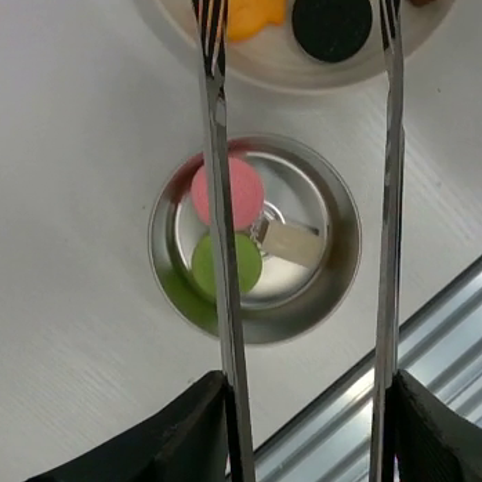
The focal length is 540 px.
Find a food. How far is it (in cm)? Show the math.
Location: (332, 17)
Opposite edges: (292, 22), (372, 22)
Span in the image = 372 - 292 = 80 px
True span: about 4.6 cm
Distance from the camera = focal length * true span / span in the image = 540 * 4.6 / 80 = 31.1 cm
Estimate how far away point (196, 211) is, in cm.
33.5
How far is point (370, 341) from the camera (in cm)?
38.3
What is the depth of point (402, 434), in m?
0.128
